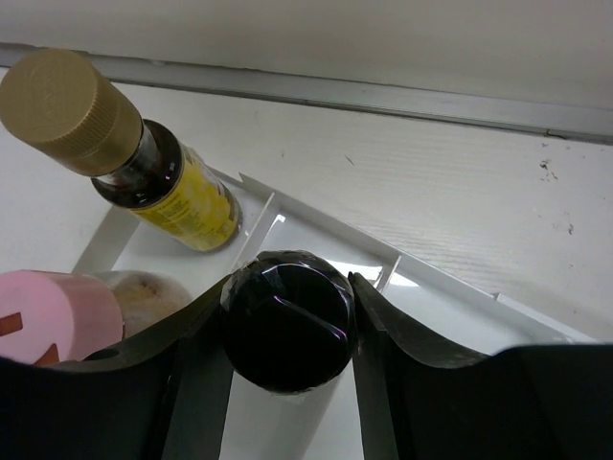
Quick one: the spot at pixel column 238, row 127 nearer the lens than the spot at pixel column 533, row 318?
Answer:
no
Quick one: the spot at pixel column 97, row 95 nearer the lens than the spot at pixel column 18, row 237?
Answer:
yes
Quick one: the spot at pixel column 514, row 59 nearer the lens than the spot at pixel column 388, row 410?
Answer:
no
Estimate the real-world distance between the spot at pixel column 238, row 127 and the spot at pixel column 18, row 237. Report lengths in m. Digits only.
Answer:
0.166
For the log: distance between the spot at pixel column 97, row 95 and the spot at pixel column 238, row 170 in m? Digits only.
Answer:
0.158
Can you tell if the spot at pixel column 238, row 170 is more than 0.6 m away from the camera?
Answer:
no
